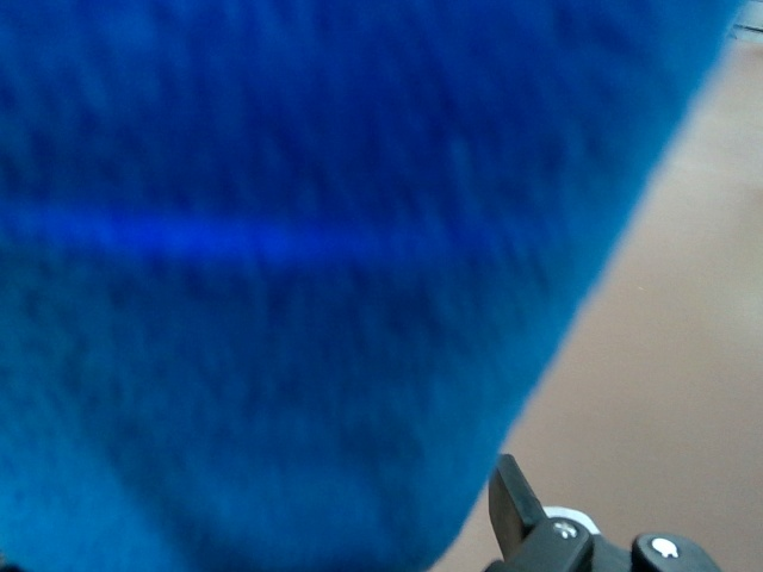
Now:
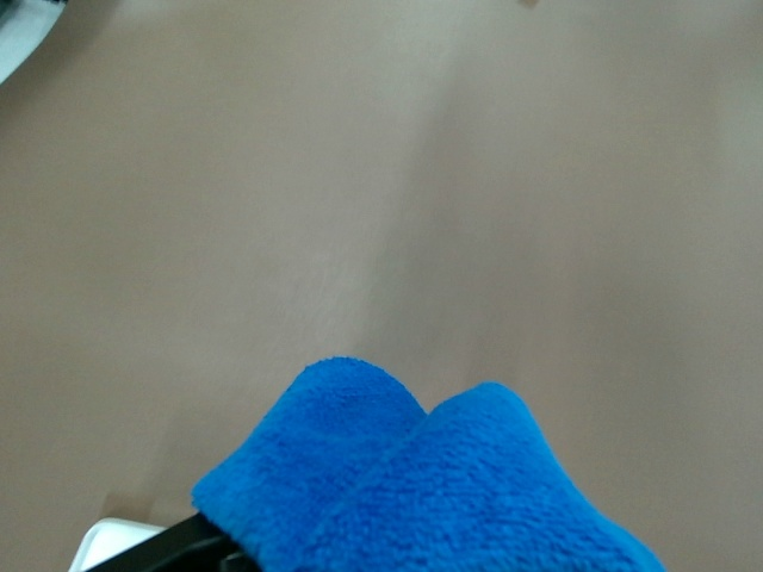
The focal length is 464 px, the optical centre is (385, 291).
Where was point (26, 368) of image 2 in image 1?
out of view
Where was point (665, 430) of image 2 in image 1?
out of view
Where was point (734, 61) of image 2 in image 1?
[728, 296]
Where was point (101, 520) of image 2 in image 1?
out of view
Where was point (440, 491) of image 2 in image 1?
on the gripper
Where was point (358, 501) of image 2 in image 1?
on the gripper
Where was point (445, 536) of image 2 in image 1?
on the gripper
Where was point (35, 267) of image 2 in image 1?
out of view
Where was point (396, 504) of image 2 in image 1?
on the gripper
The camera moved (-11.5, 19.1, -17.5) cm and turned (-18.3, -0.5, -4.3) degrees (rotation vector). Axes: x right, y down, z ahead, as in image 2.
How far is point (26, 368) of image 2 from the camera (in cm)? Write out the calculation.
In image 1: out of view, so can't triangulate
Depth ≈ 32.3 cm
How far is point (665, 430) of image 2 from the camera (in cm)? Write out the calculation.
In image 1: out of view, so can't triangulate
Depth ≈ 36.5 cm
